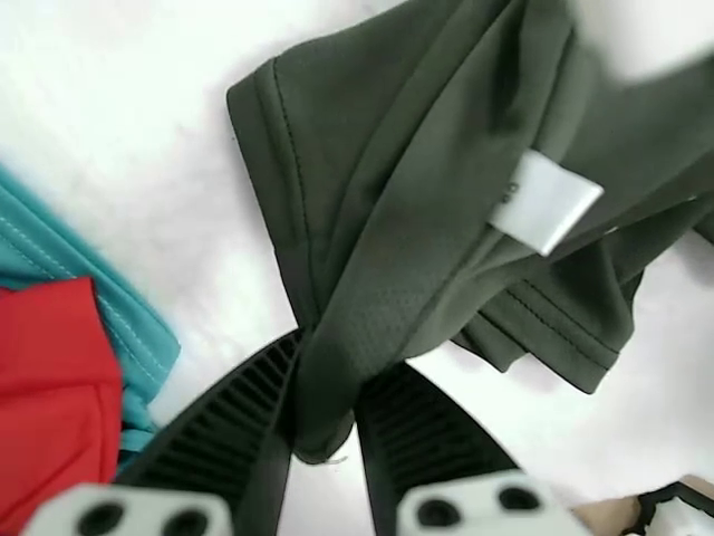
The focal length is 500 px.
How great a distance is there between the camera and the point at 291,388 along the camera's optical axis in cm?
11.3

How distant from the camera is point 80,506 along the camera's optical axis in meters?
0.071

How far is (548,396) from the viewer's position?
0.669 feet

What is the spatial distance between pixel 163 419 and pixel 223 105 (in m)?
0.130

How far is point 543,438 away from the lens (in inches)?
8.35

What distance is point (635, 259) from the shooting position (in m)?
0.160

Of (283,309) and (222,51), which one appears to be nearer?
(222,51)

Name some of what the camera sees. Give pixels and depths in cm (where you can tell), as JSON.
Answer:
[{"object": "red cloth", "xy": [49, 392], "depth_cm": 16.2}, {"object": "teal cloth", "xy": [123, 308], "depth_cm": 18.2}, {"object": "white label", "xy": [547, 200]}]

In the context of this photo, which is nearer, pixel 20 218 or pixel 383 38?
pixel 383 38

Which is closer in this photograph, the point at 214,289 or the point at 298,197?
the point at 298,197

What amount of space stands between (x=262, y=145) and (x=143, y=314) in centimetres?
7.9

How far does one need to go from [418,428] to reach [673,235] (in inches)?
4.44

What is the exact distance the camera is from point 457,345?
7.68 inches

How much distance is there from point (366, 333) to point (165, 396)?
0.421ft

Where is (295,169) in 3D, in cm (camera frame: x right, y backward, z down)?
(-1.8, -14.4, -2.8)

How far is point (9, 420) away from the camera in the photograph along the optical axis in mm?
156

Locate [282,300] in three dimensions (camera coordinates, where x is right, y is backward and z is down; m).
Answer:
(-0.028, -0.187, 0.012)

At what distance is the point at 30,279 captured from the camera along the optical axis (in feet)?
0.577
